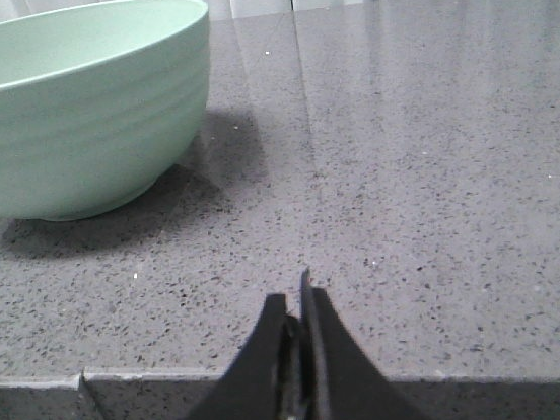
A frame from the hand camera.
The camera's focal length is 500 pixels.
please estimate depth for the spot at (350, 180)
[A] 464 millimeters [B] 294 millimeters
=> B
what is distance of the spot at (229, 97) to the camera
[A] 287 millimeters [B] 448 millimeters [C] 118 millimeters [D] 184 millimeters
=> B
Work out how far the spot at (232, 256) is from the camera's viewpoint.
[A] 441 millimeters [B] 249 millimeters
=> B
